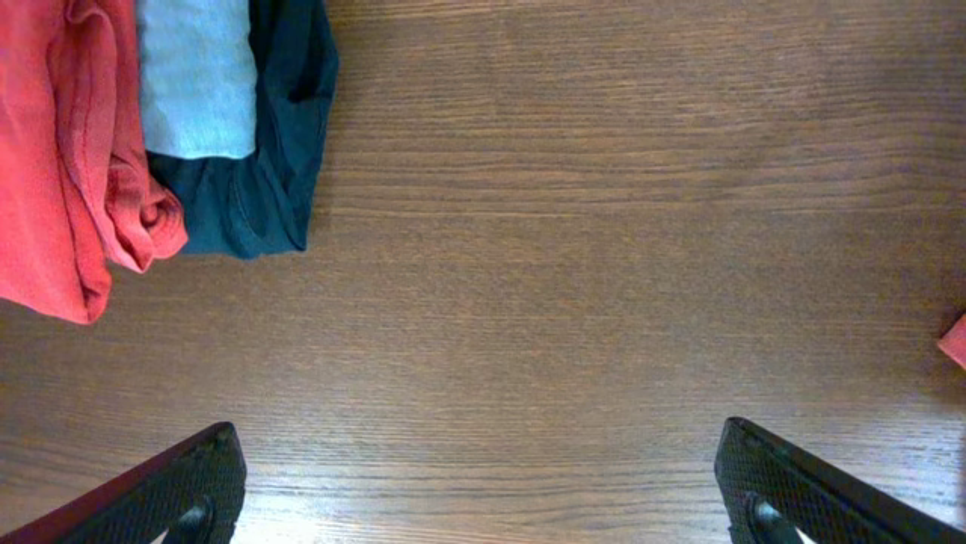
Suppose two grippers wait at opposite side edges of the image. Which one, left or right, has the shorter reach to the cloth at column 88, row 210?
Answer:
left
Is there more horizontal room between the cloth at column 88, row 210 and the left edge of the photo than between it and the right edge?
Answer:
no
